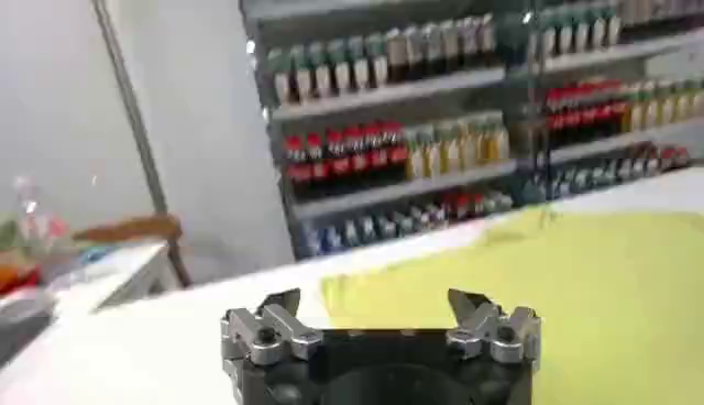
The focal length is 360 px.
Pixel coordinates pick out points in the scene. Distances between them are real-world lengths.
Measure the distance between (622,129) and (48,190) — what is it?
2.610 m

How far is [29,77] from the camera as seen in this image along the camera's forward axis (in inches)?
63.14

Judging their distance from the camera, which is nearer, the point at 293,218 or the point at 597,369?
the point at 597,369

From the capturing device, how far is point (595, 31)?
4.677 feet

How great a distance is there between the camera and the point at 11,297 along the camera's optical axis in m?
0.606

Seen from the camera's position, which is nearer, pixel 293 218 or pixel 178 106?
pixel 293 218

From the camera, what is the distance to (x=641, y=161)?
163.3 centimetres

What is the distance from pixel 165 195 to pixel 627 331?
188.6 cm

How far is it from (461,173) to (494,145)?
18.4 cm

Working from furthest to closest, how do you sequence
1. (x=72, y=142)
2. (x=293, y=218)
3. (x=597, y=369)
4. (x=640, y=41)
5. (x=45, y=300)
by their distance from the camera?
(x=72, y=142) → (x=640, y=41) → (x=293, y=218) → (x=45, y=300) → (x=597, y=369)

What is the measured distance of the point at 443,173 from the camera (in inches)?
55.56

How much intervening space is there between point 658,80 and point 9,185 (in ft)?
9.642

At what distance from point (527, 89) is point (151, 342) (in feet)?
4.441

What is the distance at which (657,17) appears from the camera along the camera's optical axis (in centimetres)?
145.0

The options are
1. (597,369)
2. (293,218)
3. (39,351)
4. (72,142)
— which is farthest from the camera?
(72,142)

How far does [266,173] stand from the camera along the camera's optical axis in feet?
5.956

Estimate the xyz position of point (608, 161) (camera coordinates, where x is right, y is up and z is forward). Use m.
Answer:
(1.218, 0.218, 1.714)

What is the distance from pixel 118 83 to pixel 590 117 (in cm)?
206.6

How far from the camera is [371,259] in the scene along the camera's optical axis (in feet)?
1.888

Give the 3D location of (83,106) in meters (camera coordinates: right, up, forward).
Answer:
(-1.242, 0.463, 1.654)

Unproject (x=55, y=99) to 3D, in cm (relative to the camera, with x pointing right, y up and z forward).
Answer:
(-135.0, 48.7, 163.4)

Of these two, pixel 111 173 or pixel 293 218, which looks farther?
pixel 111 173

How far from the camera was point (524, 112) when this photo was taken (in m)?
1.339
